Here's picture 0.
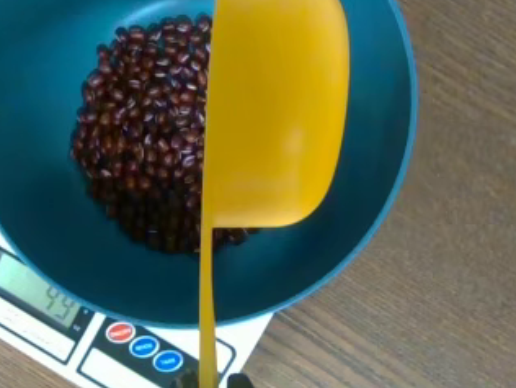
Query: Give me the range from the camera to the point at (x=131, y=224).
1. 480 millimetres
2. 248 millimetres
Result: 2
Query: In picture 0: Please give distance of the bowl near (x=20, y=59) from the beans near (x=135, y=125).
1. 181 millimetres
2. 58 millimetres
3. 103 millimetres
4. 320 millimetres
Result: 2
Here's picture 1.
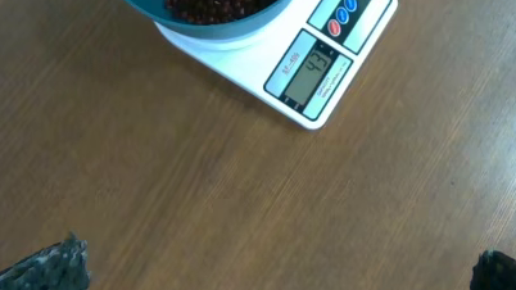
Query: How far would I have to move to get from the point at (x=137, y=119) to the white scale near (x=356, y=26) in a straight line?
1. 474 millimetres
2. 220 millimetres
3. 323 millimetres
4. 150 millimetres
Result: 2
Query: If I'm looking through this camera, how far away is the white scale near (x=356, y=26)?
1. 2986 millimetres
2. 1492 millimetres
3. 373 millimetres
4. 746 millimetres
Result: 3
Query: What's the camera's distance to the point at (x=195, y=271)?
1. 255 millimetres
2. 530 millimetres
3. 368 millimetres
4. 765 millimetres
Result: 3
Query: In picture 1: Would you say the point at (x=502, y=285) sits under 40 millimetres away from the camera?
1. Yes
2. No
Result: 2
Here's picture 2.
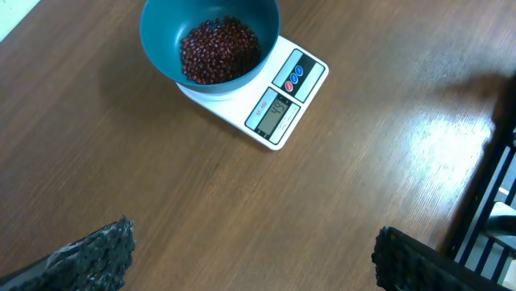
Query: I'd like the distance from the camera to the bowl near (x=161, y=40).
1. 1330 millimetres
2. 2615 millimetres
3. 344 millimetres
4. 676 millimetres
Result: 3
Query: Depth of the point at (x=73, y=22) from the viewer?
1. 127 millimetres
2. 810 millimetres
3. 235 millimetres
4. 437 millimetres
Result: 4
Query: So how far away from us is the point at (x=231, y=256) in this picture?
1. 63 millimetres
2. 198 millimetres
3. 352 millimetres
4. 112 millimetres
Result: 3
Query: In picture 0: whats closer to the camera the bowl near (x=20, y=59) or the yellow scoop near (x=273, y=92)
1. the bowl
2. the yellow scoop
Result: 2
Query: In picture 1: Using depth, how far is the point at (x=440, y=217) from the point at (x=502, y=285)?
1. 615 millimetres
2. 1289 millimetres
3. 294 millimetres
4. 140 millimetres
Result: 3
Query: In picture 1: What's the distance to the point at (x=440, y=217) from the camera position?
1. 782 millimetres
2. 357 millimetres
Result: 2
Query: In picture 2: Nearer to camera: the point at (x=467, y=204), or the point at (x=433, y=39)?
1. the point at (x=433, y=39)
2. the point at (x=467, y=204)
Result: 2
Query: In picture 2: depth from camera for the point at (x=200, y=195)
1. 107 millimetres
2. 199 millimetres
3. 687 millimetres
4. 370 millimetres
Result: 4
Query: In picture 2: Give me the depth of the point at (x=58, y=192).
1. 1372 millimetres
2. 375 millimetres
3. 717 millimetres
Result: 2
